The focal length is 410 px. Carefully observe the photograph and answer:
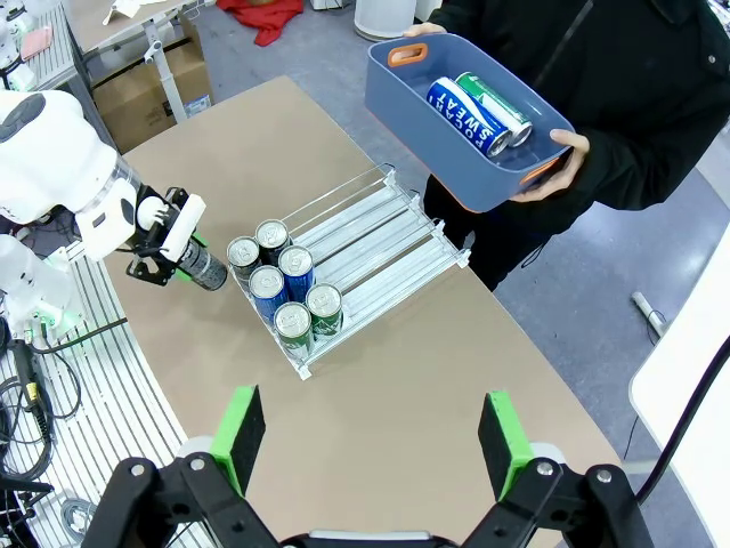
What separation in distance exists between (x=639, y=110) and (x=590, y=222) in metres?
1.687

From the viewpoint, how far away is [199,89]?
1.797 meters

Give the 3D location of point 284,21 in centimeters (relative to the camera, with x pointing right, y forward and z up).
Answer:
(-53.9, 237.7, 180.5)

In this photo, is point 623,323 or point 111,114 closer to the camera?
point 111,114

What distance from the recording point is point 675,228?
79.37 inches

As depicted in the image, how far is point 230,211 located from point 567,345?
1.562 meters

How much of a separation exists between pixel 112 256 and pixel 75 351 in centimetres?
25.9

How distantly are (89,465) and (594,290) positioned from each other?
2.097 metres

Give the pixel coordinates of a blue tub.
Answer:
[456, 188]

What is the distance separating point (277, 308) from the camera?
0.619 m

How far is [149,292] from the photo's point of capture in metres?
0.709

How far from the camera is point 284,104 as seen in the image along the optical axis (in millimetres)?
916

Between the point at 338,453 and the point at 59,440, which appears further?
the point at 59,440

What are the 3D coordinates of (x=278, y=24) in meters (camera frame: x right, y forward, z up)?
(-0.569, 2.342, 1.751)

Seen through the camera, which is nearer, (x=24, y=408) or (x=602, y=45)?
(x=602, y=45)

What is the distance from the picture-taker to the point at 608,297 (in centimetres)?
180.1

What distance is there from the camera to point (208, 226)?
772 millimetres

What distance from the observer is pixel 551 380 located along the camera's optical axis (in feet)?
2.258
